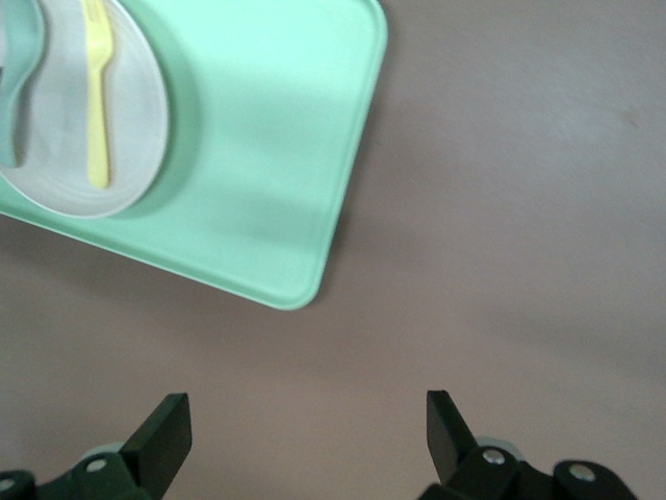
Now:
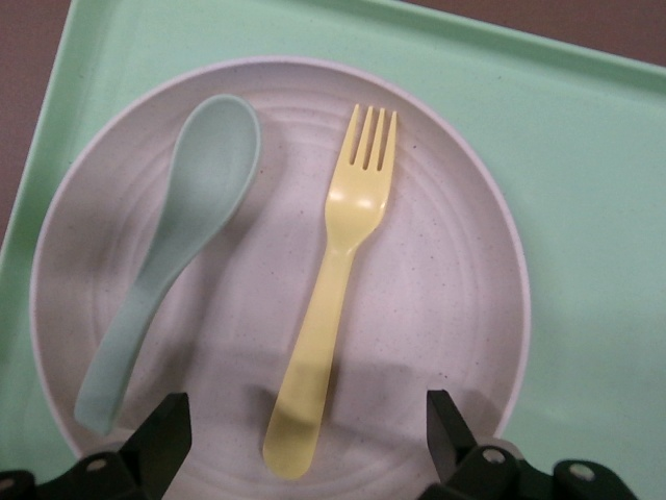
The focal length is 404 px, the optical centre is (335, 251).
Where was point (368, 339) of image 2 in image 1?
[121, 118]
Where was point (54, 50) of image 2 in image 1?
out of view
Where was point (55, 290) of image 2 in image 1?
out of view
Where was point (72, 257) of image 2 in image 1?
out of view
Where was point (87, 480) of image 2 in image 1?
on the gripper
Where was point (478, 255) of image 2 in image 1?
[153, 68]
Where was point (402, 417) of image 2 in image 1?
[144, 157]
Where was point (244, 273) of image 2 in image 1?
[59, 88]
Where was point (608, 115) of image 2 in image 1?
out of view
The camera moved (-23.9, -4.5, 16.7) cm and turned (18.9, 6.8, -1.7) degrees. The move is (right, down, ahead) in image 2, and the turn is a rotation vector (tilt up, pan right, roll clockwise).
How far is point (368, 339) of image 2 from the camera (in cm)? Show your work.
Match in image 1: (121, 118)
Lens distortion: small
Corrected for the turn = (121, 118) rotated by (-18.9, -6.8, 1.7) degrees = (72, 245)
Disparity in x = 72 - 368 = -296 px
Pixels from centre = 72 - 335 = -263 px
Depth = (focal length * move right - pixels from centre * move ahead) / disparity = (404 * (-23.9) - (-263) * 16.7) / (-296) = (-9655.6 - (-4392.1)) / (-296) = -5263.5 / (-296) = 17.8 cm
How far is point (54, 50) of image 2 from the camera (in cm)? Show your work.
Match in image 1: out of view, so can't triangulate
Depth ≈ 19.3 cm
